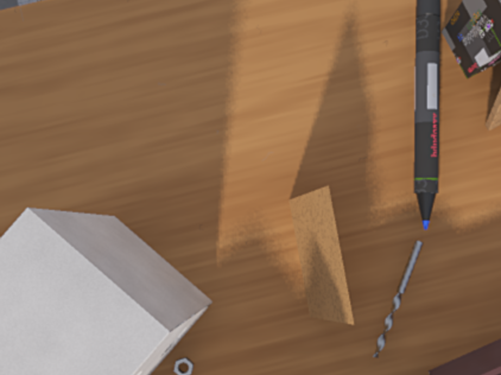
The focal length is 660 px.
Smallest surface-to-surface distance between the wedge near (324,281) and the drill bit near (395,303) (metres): 0.02
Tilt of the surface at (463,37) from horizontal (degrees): 90
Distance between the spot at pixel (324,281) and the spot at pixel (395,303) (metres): 0.05
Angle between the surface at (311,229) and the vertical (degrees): 19
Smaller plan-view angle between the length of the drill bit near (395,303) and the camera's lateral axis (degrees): 69
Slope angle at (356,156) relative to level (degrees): 0
